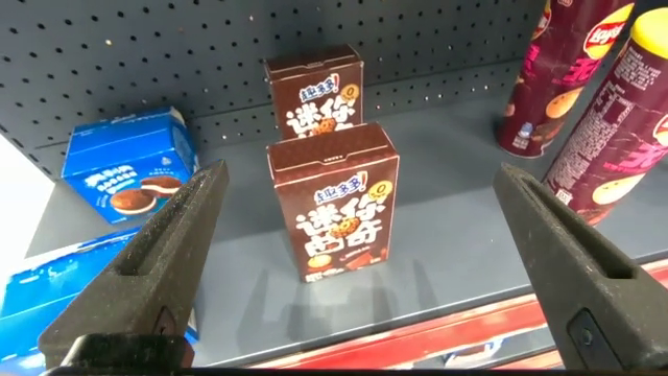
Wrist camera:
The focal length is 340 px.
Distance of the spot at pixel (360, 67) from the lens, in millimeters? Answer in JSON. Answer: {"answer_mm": 378}
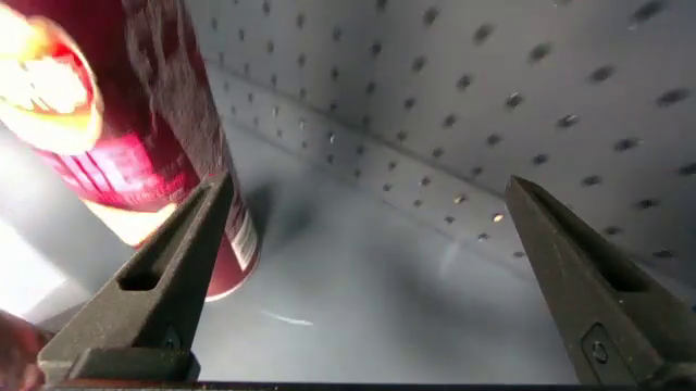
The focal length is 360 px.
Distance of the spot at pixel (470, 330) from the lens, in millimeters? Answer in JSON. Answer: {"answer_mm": 230}
